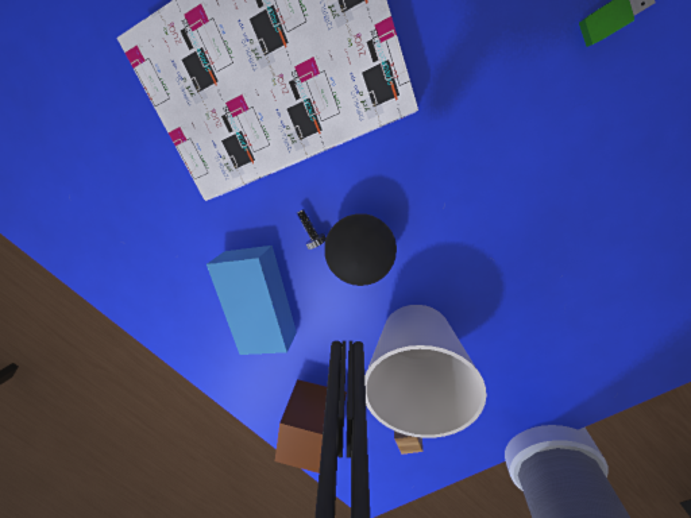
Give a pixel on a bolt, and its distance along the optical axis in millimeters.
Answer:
(312, 231), 263 millimeters

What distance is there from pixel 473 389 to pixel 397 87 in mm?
221

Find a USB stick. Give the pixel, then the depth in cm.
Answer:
(610, 19), 18.7 cm

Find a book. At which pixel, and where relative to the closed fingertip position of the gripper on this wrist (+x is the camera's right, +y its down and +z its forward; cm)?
(267,81), offset (-5.2, -15.9, 7.6)

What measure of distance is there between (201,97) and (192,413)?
2043 mm

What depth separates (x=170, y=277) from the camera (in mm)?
320

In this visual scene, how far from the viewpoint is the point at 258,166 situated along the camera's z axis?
230mm

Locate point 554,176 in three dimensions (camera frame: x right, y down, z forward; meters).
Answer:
(0.154, -0.061, 0.231)

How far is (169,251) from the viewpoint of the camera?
0.31 meters

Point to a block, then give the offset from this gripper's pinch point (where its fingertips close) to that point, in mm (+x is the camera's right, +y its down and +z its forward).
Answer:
(254,300), offset (-81, -5, 146)

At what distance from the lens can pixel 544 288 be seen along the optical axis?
26.4cm

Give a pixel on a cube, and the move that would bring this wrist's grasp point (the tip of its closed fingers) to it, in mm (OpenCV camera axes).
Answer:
[302,426], offset (-41, 117, 165)

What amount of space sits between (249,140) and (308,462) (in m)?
0.30

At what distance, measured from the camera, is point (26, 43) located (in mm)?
252

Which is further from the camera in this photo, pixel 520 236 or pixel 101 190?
pixel 101 190

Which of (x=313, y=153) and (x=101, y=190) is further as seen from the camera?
(x=101, y=190)

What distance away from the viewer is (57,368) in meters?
1.84

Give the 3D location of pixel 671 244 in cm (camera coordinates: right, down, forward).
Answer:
(24.7, -1.1, 23.6)

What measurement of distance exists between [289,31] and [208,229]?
0.18 m

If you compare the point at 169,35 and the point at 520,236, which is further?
the point at 520,236

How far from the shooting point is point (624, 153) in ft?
0.72

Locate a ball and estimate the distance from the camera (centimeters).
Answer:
[361, 250], 21.8 centimeters

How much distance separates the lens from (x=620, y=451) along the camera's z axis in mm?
1448
